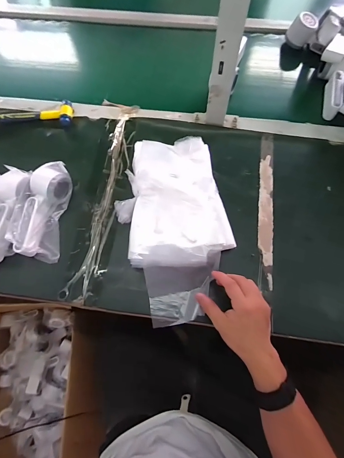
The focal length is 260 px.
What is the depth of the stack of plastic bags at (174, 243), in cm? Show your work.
Edge pixels: (141, 140), (193, 320)
True size ≈ 32.4 cm
Size in pixels = sqrt((193 - 141)^2 + (320 - 140)^2) = 187 px
Depth = focal length * true size / size in pixels = 260 * 32.4 / 187 = 45.0 cm
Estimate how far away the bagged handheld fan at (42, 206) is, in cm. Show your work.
Edge pixels: (58, 161), (39, 260)
True size ≈ 18.8 cm
Size in pixels = sqrt((58 - 39)^2 + (260 - 161)^2) = 101 px
Depth = focal length * true size / size in pixels = 260 * 18.8 / 101 = 48.4 cm
